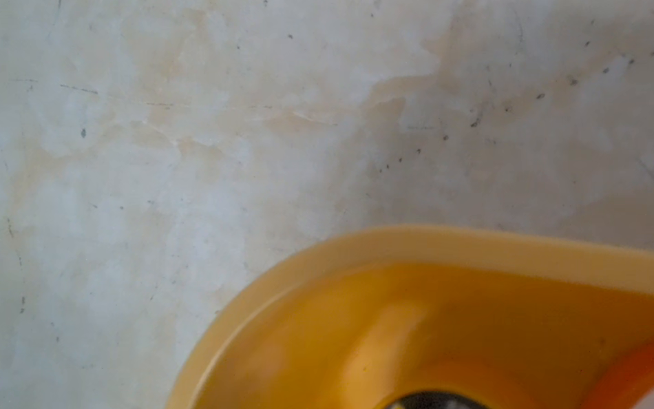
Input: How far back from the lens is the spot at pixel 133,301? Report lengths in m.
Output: 0.185 m
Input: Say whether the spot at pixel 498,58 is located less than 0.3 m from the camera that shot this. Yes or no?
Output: Yes
